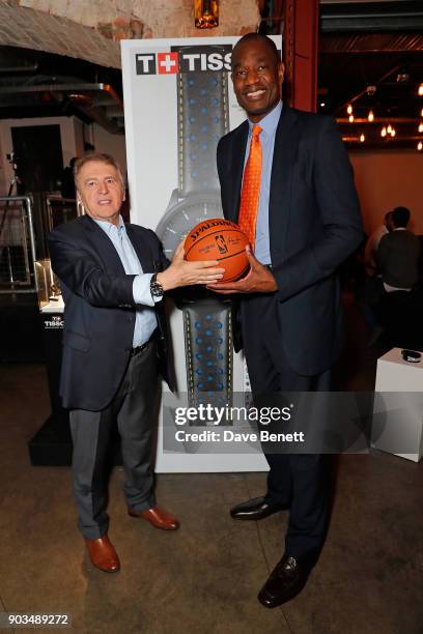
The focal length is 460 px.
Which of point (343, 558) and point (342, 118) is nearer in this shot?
point (343, 558)

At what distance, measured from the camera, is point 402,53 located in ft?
20.8

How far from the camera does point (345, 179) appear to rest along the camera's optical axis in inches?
62.9

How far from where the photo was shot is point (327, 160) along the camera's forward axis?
159 centimetres

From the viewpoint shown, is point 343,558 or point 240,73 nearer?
point 240,73

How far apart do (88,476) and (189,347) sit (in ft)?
2.84

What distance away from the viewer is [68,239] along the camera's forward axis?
5.97 ft

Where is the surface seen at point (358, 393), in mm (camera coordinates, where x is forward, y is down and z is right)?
(3957, 652, 1255)

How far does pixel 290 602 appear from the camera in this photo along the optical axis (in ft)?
6.04

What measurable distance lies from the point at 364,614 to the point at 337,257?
1374 millimetres

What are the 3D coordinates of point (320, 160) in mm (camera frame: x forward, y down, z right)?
(1599, -543, 378)

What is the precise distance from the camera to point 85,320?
1.88 m

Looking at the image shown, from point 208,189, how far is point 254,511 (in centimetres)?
167

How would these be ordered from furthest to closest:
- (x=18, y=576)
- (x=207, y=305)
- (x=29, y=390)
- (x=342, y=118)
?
(x=342, y=118)
(x=29, y=390)
(x=207, y=305)
(x=18, y=576)

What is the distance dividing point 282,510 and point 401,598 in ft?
2.25

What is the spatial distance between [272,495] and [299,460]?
60cm

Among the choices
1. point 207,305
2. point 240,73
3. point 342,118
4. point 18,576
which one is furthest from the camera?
point 342,118

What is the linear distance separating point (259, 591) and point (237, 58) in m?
2.08

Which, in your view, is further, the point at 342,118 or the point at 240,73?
the point at 342,118

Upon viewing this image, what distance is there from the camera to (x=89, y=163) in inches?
73.1

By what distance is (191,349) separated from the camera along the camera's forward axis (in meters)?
2.57

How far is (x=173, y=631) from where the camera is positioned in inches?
68.0

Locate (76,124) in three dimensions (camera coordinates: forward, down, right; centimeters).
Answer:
(1024, -426, -300)
